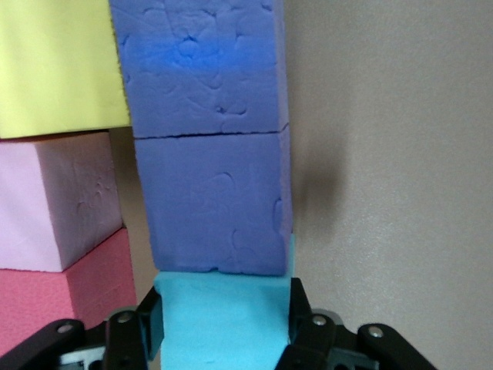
<question>Cropping in from just one edge, from which edge, bottom or top, would the light blue block at <223, 324> survive longer than the pink block at <58, 200>? Return JSON.</question>
<answer>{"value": "top"}</answer>
<question>Supposing the image were spun a quarter turn four times, would the pink block at <58, 200> lie to the left or right of the light blue block at <223, 324>? Return JSON.</question>
<answer>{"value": "left"}</answer>
<question>If the gripper's shell got scuffed by the pink block at <58, 200>, which side, left or right in the camera's view, would the scuff most likely be on? Return JSON.</question>
<answer>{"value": "left"}</answer>
<question>If you're looking at the red block at <43, 304> in the image and want to look at the light blue block at <223, 324> next, which way do you shift your gaze, left or right? Return JSON.</question>
<answer>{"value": "right"}</answer>
<question>Cropping slivers off the image's lower edge, which object is lost sooner, the yellow block at <58, 66> or the light blue block at <223, 324>? Return JSON.</question>
<answer>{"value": "the light blue block"}</answer>
